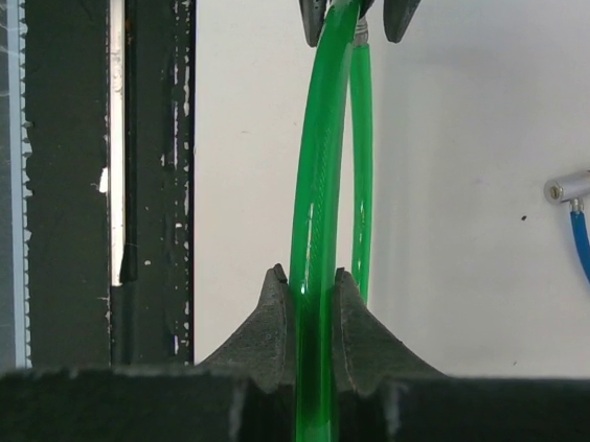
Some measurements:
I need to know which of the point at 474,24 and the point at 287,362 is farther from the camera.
Farther: the point at 474,24

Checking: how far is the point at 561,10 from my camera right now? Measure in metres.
It's roughly 0.419 meters from the lens.

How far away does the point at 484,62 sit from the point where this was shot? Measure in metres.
The point at 484,62 sits about 0.410 meters away.

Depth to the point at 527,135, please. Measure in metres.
About 0.421 meters from the camera.

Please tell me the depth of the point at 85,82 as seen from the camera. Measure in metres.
It's 0.355 meters away.

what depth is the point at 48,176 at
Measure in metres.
0.354 meters, roughly.

